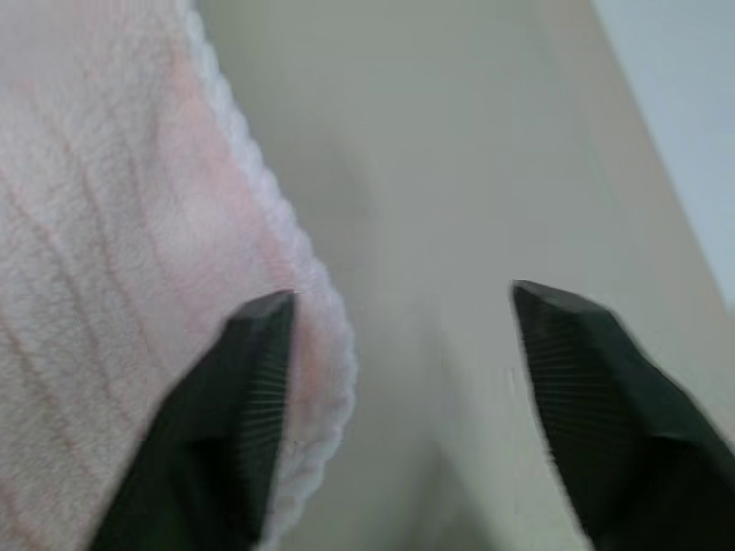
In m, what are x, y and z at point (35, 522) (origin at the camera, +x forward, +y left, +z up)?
(0.081, 0.060, -0.045)

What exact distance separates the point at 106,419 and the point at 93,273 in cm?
3.1

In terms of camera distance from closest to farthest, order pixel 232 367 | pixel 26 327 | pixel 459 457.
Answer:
pixel 232 367, pixel 26 327, pixel 459 457

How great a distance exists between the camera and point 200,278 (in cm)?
11.0

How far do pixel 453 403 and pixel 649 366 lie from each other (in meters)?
0.11

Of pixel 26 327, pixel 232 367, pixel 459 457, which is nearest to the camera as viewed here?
pixel 232 367

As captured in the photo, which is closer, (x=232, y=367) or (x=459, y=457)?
(x=232, y=367)

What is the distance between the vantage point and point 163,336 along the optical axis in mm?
102

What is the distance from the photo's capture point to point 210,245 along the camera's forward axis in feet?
0.38

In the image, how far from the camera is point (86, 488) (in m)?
0.09

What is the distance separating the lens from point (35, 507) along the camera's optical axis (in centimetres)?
8.2

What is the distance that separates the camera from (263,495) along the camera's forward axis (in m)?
0.07

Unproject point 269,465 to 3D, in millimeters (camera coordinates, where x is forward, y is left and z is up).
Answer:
(73, 15, -31)

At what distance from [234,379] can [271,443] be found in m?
0.02

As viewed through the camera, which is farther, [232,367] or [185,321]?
[185,321]

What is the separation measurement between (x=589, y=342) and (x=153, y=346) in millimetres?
88

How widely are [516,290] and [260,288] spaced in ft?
0.21

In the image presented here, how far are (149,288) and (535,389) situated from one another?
8.7cm

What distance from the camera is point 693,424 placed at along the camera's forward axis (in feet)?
0.20

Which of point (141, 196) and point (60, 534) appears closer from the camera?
point (60, 534)

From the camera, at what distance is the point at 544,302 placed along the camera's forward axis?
0.09m

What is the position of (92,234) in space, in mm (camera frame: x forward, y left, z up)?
(100, 60, 9)

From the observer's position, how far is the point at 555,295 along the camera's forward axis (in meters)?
0.09
